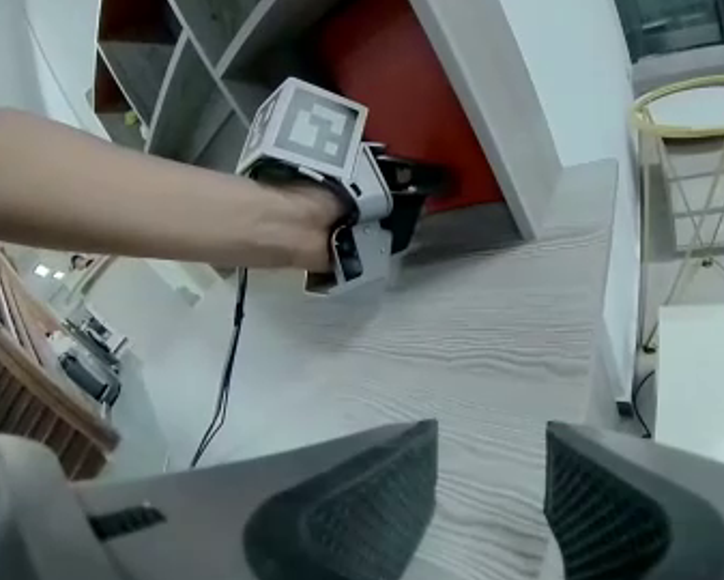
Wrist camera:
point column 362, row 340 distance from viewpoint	29.9 cm
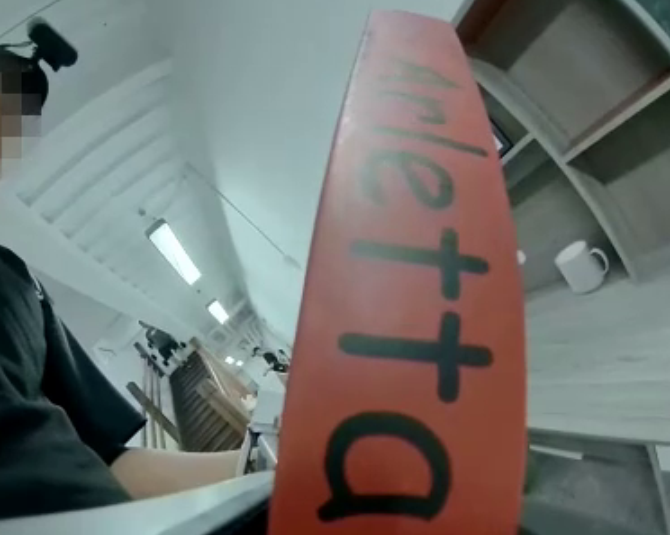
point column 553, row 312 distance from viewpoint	53.3 cm
